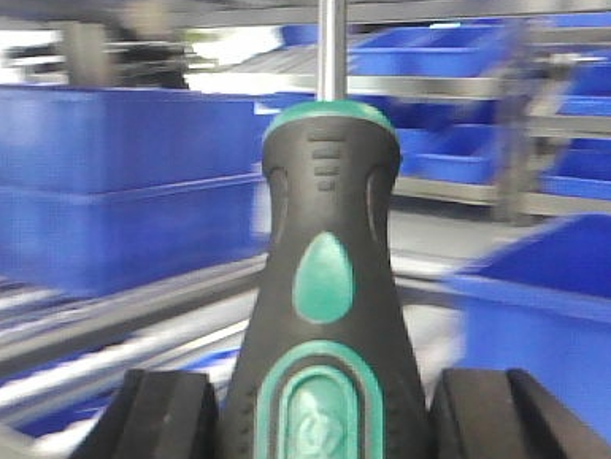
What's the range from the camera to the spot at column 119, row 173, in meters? Close to 1.275 m.
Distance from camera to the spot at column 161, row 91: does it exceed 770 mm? yep
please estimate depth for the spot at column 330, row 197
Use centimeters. Approximately 12.4 cm.
